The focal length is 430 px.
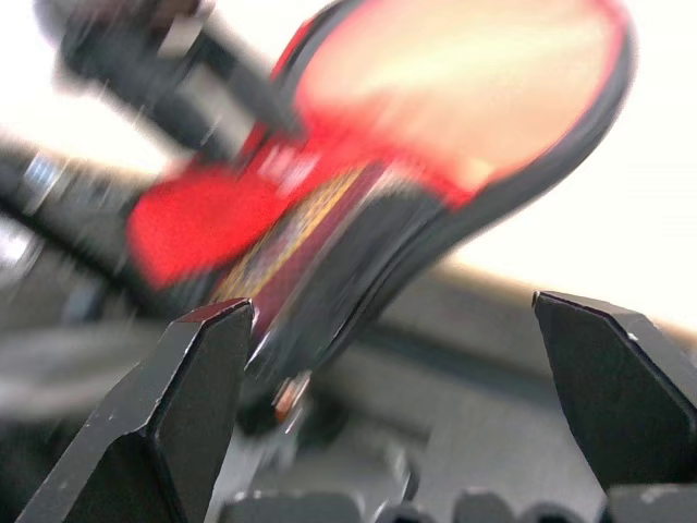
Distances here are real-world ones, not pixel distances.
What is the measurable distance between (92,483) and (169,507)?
0.014m

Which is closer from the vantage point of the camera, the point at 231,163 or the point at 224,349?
the point at 224,349

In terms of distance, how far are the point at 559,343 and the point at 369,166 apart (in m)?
0.129

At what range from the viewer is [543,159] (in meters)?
0.194

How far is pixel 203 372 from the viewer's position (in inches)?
2.92

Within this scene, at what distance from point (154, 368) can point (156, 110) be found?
137 mm

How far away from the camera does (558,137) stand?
19.8 cm

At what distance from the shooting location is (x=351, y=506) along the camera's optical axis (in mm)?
56

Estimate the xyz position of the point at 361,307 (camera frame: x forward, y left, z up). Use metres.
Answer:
(0.181, -0.008, -0.019)

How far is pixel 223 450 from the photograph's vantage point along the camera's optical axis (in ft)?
0.273

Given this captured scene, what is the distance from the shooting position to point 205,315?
85 mm

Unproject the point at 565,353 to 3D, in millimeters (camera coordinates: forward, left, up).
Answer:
(89, -47, -19)

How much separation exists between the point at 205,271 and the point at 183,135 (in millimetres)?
58

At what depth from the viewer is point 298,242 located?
0.613 ft

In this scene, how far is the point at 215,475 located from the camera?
0.255 feet

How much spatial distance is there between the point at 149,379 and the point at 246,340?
3.6 cm

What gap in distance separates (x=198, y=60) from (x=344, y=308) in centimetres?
12.6

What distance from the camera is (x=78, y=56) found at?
17.3cm

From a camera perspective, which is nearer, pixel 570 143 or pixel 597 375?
pixel 597 375

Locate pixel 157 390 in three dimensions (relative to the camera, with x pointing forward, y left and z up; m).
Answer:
(0.064, 0.028, -0.019)

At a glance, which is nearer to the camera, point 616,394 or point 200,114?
point 616,394
